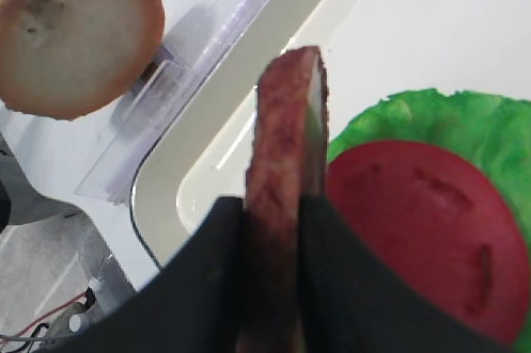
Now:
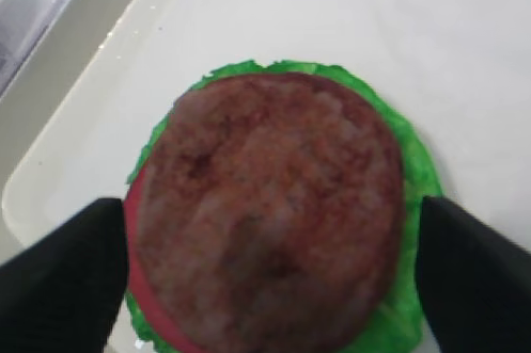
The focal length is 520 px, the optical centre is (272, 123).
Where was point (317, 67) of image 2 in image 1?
[503, 101]
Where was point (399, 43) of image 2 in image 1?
out of view
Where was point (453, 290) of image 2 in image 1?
on the gripper
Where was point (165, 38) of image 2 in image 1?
[334, 60]
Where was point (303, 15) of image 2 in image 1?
[481, 43]
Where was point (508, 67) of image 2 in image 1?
out of view
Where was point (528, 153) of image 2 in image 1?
out of view
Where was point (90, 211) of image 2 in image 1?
on the gripper
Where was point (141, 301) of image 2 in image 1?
hidden
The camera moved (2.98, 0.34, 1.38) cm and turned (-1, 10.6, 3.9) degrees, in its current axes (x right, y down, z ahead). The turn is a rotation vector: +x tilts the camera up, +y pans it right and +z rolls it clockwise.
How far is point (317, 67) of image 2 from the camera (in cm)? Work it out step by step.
Match in image 1: (503, 101)
Lens distortion: small
Without the rotation = (503, 101) rotated by (1, -10.6, -3.9) degrees = (394, 82)
Disparity in x = 394 - 317 = 77 px
Pixels from centre = 394 - 272 = 122 px
Depth = (focal length · move right - pixels from centre · move ahead) / disparity = (520 · 2.98 - 122 · 1.38) / 77 = (1549.6 - 168.36) / 77 = 1381.24 / 77 = 17.9 cm
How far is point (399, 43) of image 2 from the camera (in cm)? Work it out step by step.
Match in image 1: out of view, so can't triangulate
Depth by eye ≈ 20.1 cm
